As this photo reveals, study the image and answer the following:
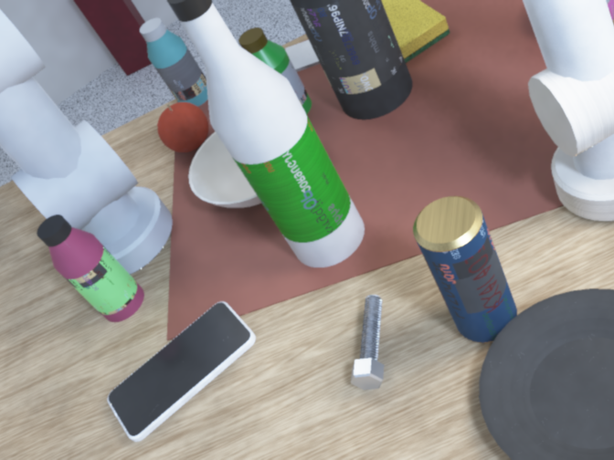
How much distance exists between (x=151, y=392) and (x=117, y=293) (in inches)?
4.81

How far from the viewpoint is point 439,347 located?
686 mm

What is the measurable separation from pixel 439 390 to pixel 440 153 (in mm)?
275

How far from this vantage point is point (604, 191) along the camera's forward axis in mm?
676

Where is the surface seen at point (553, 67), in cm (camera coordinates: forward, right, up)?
(62.7, 19.3, 12.7)

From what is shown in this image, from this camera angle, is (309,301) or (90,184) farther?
(90,184)

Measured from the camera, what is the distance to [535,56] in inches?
34.41

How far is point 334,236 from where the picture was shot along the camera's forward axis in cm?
77.0

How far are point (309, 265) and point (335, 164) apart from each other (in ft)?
0.459

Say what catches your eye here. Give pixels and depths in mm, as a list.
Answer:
- plate (596, 381): 606 mm
- can (465, 266): 594 mm
- bottle (91, 269): 810 mm

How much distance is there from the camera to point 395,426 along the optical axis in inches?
25.77

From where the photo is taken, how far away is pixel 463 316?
64.3 cm

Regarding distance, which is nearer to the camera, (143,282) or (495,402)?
(495,402)

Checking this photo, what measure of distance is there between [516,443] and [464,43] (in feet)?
1.683

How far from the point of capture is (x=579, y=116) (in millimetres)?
615

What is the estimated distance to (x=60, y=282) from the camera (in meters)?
0.947

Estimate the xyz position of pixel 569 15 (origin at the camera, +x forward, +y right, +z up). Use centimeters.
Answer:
(59.0, 19.4, 15.8)

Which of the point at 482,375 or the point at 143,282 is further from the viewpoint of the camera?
the point at 143,282
